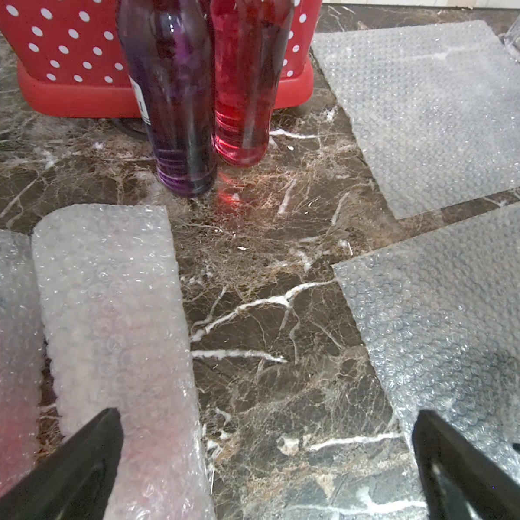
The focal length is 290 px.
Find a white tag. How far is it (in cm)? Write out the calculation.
Location: (139, 98)
Edge pixels: (134, 81), (147, 124)
Apparent span = √((147 - 134)² + (124 - 81)²) = 45 px
True span ≈ 2.7 cm
Distance = focal length · true span / apparent span = 290 · 2.7 / 45 = 17.4 cm
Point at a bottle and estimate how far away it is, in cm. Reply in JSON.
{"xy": [163, 27], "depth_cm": 14.7}
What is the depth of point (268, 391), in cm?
22.6
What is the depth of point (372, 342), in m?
0.25
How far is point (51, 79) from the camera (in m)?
0.24
